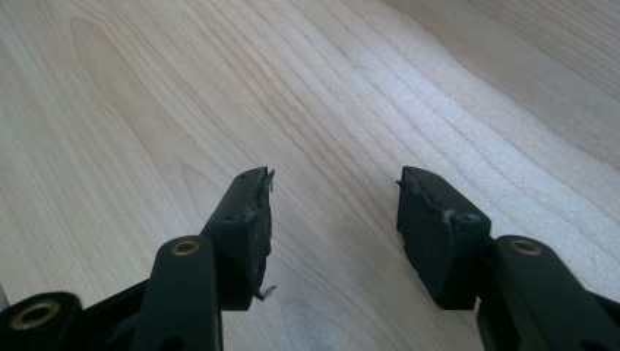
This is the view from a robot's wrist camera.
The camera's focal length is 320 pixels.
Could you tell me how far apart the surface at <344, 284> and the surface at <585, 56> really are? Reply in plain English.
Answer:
11.3 cm or so.
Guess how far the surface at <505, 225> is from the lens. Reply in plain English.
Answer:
Around 10.5 cm.
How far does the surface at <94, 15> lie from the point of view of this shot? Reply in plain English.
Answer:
The depth is 18.2 cm.
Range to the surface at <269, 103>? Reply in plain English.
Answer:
Around 13.8 cm.
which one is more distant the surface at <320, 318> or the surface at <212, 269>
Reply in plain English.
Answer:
The surface at <320, 318> is further away.
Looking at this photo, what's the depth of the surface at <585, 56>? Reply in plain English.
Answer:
I'd estimate 10.5 cm.
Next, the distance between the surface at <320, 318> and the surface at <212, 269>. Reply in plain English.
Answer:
Estimated: 7.0 cm.
